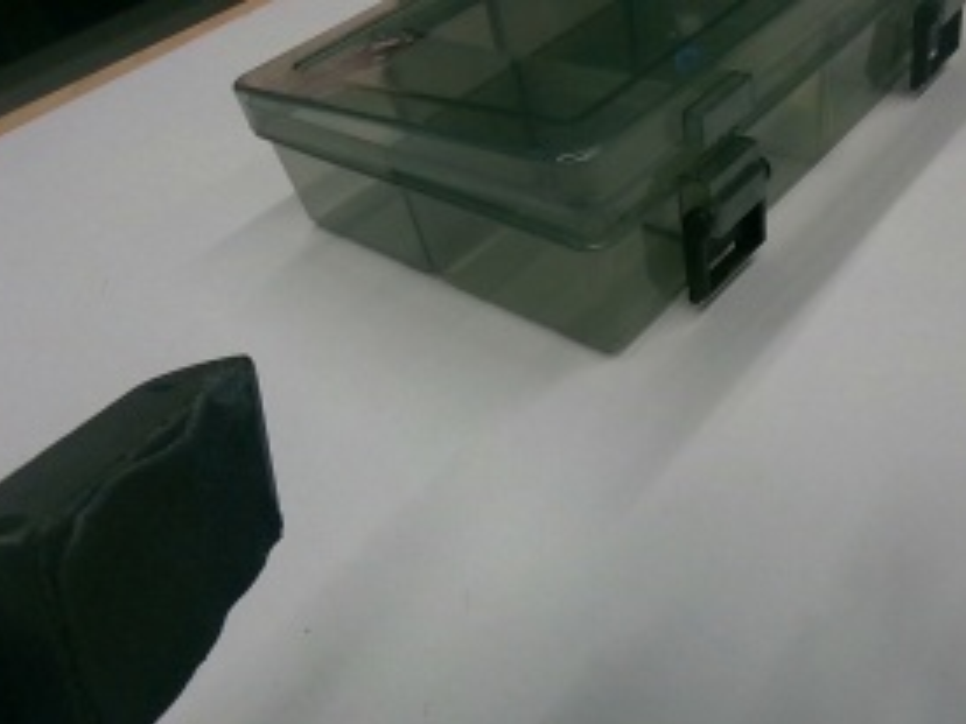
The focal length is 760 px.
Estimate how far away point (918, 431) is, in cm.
15.0
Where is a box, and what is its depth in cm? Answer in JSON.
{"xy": [554, 148], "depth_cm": 14.7}
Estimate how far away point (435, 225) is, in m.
0.19
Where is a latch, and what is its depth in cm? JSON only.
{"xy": [722, 187], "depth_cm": 16.7}
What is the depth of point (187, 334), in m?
0.21
